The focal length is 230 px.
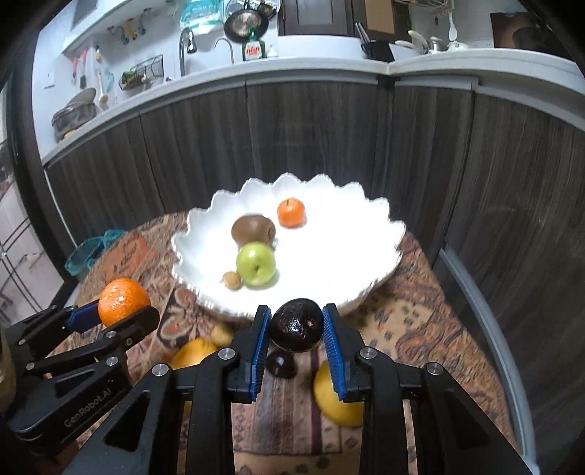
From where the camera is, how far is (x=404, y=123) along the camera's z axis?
0.493m

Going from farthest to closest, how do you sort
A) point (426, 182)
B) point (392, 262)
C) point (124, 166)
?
1. point (124, 166)
2. point (426, 182)
3. point (392, 262)

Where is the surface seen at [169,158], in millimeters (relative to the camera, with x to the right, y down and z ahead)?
(-447, -329, 657)

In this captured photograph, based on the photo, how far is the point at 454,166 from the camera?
1.065 feet

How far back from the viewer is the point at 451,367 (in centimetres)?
16.4

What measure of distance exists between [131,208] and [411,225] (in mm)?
1047

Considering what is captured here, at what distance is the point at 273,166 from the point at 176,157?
1.151 ft

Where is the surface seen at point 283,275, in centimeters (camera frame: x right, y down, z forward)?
(-1.5, 3.0, 28.4)

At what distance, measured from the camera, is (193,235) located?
0.285 meters

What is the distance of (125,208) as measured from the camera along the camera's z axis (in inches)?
30.40

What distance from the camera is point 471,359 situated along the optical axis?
0.164 m

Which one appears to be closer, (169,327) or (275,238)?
(169,327)

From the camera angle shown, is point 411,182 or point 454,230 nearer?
point 454,230

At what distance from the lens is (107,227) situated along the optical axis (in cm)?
82.8

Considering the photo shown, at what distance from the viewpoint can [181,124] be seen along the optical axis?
22.97 inches

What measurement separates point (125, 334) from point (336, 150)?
711mm

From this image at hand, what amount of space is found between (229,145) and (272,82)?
0.804ft

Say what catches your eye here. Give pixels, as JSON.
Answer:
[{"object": "wide white scalloped ceramic bowl", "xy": [366, 270]}]
